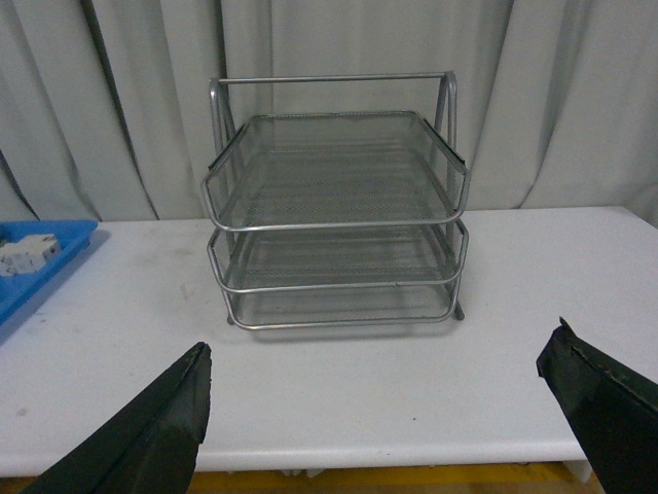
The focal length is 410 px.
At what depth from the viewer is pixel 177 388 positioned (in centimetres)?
8.1

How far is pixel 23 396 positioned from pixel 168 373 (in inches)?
18.02

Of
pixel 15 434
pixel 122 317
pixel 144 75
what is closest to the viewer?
pixel 15 434

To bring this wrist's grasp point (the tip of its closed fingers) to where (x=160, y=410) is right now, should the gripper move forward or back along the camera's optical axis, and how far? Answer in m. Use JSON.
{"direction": "back", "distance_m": 0.025}

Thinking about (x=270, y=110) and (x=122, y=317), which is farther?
(x=270, y=110)

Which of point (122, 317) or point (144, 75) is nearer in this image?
point (122, 317)

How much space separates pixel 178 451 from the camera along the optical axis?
0.081m

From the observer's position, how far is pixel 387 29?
0.578 meters

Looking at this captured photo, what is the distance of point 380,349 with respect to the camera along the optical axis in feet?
1.526

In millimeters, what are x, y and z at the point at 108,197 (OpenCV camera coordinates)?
(-396, -98, 729)

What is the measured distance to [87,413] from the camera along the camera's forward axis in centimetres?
40.2

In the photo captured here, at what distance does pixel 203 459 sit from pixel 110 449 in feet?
1.109

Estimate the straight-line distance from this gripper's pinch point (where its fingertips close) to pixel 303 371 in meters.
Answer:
0.357

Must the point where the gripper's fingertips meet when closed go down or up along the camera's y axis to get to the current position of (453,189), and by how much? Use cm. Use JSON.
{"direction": "up", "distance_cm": 8.9}

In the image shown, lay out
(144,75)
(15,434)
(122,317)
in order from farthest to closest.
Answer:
1. (144,75)
2. (122,317)
3. (15,434)

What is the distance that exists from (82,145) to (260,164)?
0.294 meters

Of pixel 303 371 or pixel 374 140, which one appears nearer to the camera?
pixel 303 371

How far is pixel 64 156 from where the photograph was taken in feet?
2.250

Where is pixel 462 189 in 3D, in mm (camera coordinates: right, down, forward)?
(131, -61, 404)

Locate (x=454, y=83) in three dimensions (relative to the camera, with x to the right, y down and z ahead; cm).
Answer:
(14.7, -19.7, 47.8)

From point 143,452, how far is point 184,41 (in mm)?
631

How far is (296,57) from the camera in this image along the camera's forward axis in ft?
1.964

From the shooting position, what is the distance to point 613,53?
58.0 centimetres

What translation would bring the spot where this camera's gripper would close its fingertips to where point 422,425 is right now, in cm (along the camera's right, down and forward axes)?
(7.8, 13.9, 27.9)

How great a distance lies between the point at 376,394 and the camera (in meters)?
0.410

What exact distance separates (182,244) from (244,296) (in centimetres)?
19.5

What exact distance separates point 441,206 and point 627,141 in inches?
17.99
